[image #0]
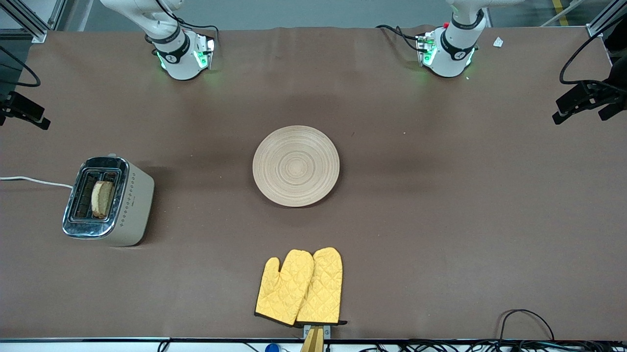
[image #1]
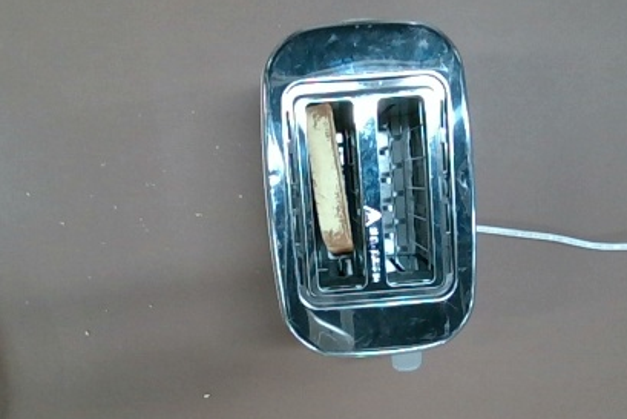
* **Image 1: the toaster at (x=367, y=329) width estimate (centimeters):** 15.2
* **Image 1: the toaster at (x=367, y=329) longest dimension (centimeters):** 24.4
